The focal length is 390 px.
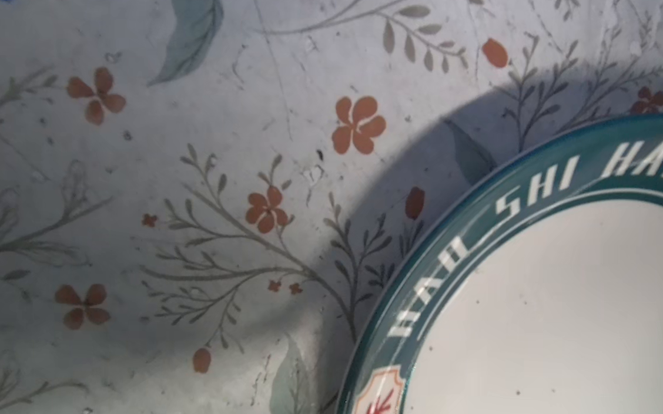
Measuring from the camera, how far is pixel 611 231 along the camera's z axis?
0.422 feet

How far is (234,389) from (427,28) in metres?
0.122

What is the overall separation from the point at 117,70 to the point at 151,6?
0.017 m

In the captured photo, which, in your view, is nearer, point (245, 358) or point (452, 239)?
point (452, 239)

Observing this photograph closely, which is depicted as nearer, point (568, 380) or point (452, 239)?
point (452, 239)

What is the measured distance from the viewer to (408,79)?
122 millimetres

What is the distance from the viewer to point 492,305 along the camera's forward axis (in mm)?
128

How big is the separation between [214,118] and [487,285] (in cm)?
9.6

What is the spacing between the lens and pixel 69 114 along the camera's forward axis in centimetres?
11.3

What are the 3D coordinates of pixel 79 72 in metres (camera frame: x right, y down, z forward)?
(-0.063, -0.030, 0.112)

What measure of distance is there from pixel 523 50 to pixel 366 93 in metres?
0.052

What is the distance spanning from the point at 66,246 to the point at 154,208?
0.083 feet

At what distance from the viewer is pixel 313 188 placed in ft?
0.406

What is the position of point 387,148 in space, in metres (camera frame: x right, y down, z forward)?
(0.018, -0.016, 0.124)

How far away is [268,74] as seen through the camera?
11.8 centimetres

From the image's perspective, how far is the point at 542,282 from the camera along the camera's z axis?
130 millimetres

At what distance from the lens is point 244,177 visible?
0.396 ft

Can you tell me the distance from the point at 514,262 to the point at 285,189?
7.7 centimetres

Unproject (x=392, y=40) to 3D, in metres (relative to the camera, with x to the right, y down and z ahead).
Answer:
(0.018, -0.044, 0.120)

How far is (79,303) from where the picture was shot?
120mm

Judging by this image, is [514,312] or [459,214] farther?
[514,312]
